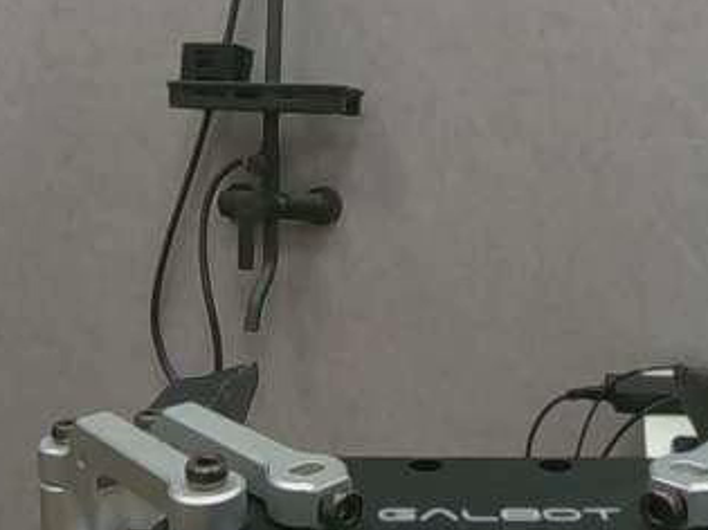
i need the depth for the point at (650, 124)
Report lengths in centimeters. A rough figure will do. 111 centimeters, roughly.
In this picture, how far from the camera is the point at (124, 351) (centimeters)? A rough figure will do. Approximately 142 centimeters.
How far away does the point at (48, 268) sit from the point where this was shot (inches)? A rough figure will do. Depth: 57 inches.
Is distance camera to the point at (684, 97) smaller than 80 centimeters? No.
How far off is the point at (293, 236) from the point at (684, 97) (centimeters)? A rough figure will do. About 65 centimeters, straight-line.
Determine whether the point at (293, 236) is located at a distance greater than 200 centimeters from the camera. No.
